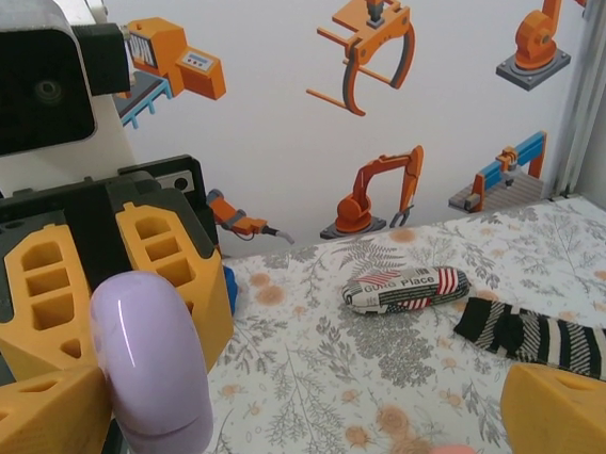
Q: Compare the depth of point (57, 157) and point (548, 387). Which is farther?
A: Point (57, 157).
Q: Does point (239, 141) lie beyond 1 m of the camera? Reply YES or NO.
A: NO.
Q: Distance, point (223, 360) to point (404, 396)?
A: 0.211 m.
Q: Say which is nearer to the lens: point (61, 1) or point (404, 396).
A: Point (61, 1).
